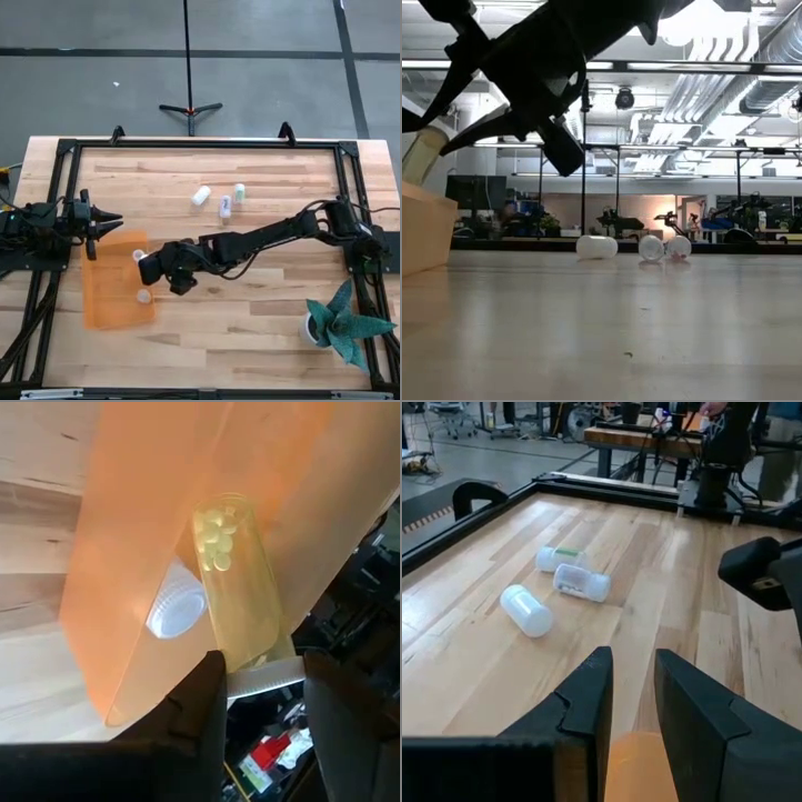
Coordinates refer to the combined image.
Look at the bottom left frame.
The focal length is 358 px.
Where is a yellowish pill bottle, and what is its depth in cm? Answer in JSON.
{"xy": [238, 584], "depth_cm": 11.6}
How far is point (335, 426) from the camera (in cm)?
24.4
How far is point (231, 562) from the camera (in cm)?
11.8
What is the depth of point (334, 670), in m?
0.089
